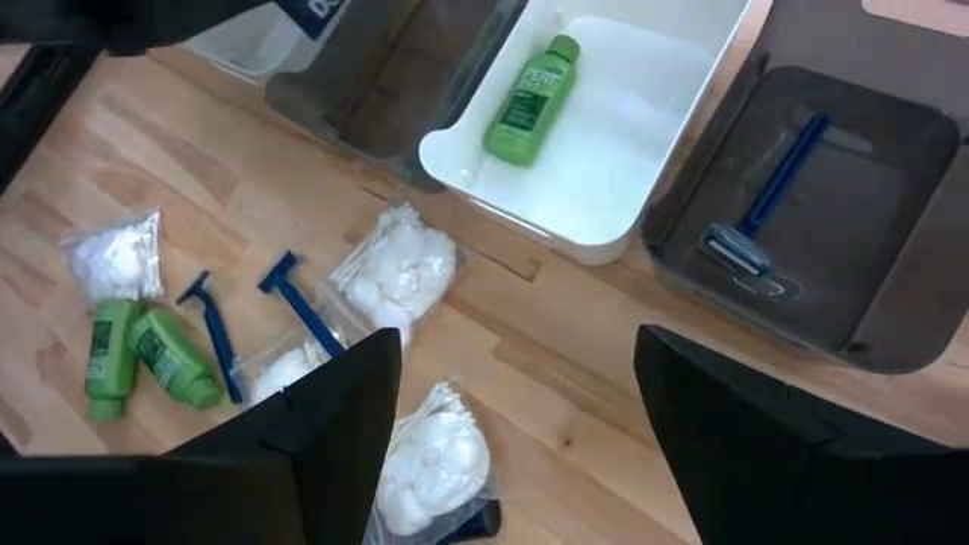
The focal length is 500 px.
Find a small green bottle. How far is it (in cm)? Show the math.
Location: (109, 380)
Edges: (104, 420), (121, 300)
Span in pixels = √((121 − 104)² + (420 − 300)²) = 121 px
Physical span ≈ 9.9 cm
Depth = focal length × physical span / span in pixels = 500 × 9.9 / 121 = 40.9 cm
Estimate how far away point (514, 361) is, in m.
0.339
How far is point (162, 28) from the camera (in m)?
0.226
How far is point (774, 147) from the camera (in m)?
0.322
